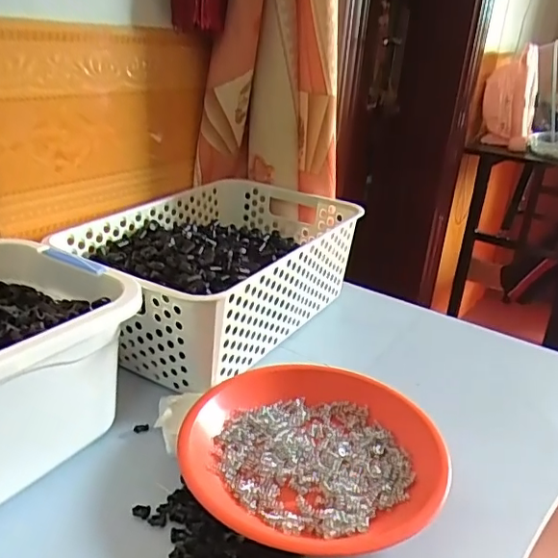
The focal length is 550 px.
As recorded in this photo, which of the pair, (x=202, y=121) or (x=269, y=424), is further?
(x=202, y=121)

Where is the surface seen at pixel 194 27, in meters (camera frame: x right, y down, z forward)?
(-0.090, -0.269, 0.589)

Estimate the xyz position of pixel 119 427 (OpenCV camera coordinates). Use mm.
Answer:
(-129, 121, 446)

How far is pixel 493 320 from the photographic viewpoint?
1971 mm

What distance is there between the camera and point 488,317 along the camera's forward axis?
197.7 centimetres

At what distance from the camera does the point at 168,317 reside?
45.0 cm

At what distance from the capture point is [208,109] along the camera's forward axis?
0.647 m

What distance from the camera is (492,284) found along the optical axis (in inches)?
73.40

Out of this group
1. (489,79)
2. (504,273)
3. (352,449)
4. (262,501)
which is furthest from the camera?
(504,273)

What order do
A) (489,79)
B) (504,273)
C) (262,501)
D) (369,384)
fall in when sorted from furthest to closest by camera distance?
(504,273), (489,79), (369,384), (262,501)

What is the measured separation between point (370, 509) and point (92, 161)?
41.6cm

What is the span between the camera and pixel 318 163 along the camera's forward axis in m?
0.675

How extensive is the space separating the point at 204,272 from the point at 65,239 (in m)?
0.141

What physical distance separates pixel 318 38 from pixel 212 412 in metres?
0.434

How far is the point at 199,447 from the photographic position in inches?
16.21

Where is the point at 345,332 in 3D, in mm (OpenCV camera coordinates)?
(75, 60, 615)

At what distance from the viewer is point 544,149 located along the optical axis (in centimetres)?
137.9

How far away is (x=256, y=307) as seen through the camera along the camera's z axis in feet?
1.619

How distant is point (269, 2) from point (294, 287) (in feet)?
1.085

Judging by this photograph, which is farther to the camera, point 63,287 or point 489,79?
point 489,79

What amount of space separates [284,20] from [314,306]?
1.077 ft

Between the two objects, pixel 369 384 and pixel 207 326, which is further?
pixel 369 384

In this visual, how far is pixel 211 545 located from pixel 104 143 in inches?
15.76
